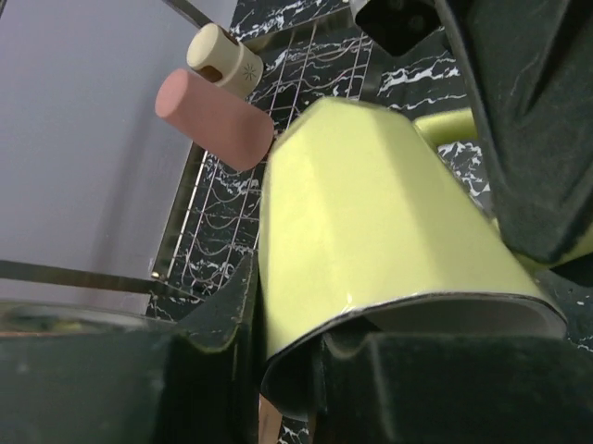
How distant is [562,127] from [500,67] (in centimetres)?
2.5

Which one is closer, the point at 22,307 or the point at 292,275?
the point at 292,275

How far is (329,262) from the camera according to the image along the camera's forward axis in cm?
8.9

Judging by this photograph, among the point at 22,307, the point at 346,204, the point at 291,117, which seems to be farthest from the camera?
the point at 291,117

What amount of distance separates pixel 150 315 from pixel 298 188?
591 millimetres

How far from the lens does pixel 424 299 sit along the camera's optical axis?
2.99 inches

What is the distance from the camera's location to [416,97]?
1.333ft

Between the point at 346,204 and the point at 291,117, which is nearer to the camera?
the point at 346,204

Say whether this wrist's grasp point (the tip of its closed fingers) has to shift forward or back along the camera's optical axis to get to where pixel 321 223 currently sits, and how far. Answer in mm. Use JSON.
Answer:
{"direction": "back", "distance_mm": 50}

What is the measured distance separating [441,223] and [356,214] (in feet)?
0.07

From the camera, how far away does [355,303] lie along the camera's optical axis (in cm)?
7.8

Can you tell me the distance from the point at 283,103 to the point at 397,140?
18.27 inches

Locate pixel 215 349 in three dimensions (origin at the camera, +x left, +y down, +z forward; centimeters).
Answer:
(1.1, 1.8, 5.3)

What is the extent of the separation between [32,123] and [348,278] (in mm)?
602

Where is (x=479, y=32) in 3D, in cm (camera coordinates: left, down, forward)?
(-5.4, -5.4, 10.1)

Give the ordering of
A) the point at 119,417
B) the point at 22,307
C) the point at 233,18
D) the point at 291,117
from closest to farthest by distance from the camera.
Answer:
the point at 119,417, the point at 22,307, the point at 291,117, the point at 233,18

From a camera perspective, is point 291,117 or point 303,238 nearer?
point 303,238

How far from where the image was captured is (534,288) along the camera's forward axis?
3.24 inches

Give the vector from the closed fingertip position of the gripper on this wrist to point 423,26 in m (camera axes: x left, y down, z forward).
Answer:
(-0.071, -0.122, 0.037)

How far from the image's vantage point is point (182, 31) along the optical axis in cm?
66.9

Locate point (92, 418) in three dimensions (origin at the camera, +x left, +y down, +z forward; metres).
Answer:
(0.016, 0.016, 0.029)

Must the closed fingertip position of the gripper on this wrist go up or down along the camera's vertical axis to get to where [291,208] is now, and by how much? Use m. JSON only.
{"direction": "up", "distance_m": 0.024}

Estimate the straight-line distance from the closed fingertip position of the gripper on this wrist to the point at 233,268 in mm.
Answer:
384

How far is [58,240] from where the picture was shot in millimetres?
554

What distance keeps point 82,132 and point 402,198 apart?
0.60m

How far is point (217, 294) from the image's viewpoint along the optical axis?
0.10 meters

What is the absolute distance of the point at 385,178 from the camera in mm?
101
